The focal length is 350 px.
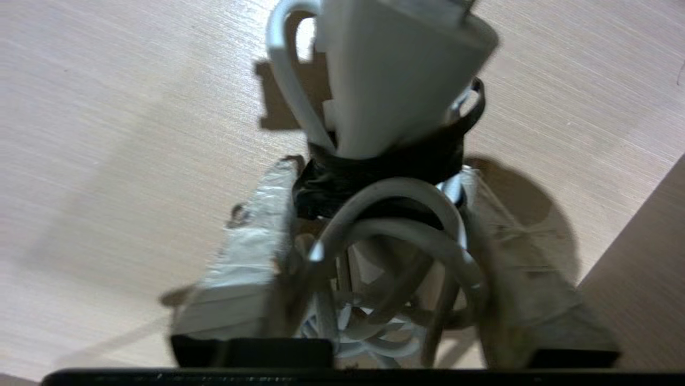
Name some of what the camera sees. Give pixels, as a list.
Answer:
- looped cord [396, 236]

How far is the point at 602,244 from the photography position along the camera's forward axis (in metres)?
0.237
